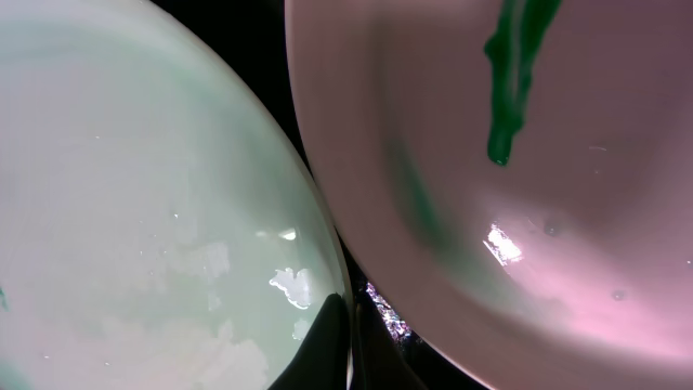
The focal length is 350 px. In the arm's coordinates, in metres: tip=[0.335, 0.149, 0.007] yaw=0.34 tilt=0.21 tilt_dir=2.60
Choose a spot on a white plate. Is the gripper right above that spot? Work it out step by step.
White plate: pixel (171, 264)
Spot straight below the gripper: (346, 307)
Error right in the picture ≈ -0.056 m
Error up in the picture ≈ 0.008 m
Picture right, in the arm's axes = (cos(yaw), sin(yaw)) = (cos(0.34), sin(0.34)) = (0.943, 0.333)
Picture up, in the arm's axes = (-sin(yaw), cos(yaw)) = (-0.333, 0.943)
Move = error right × picture right + error up × picture up = -0.056 × (0.943, 0.333) + 0.008 × (-0.333, 0.943) = (-0.055, -0.011) m
Goal = tip + move = (0.335, 0.149) + (-0.055, -0.011) = (0.280, 0.138) m
Distance to move = √((-0.055)² + (-0.011)²) = 0.056 m
Lined up (within 0.02 m)? 0.056 ≥ 0.02, so no
